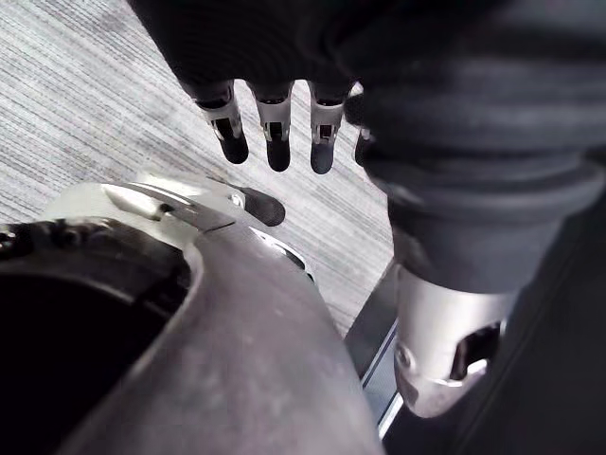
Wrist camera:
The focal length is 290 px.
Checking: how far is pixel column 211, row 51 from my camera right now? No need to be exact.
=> Maybe 0.08 m.
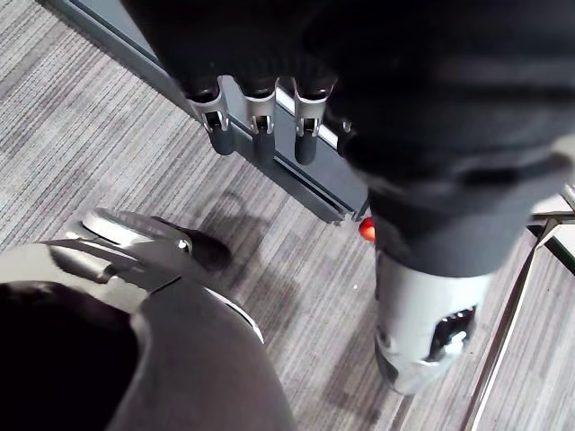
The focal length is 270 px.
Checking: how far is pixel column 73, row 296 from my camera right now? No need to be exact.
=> Maybe 0.13 m.
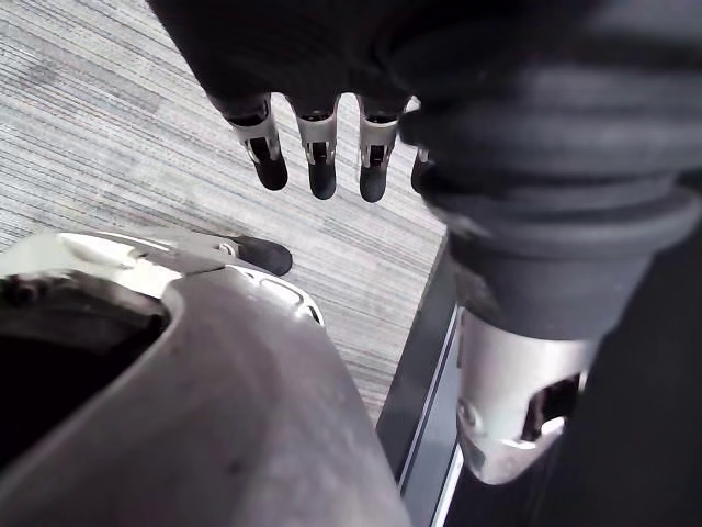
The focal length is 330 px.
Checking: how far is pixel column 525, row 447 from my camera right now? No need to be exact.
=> Maybe 0.09 m.
